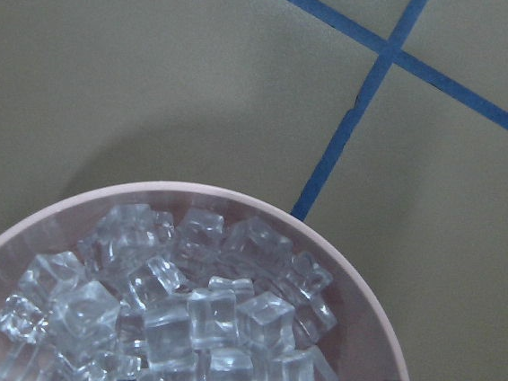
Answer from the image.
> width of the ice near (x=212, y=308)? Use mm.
21
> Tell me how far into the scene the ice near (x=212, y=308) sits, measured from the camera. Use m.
0.199
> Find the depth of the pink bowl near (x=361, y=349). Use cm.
19.2
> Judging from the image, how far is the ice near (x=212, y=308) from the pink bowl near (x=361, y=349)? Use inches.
2.8
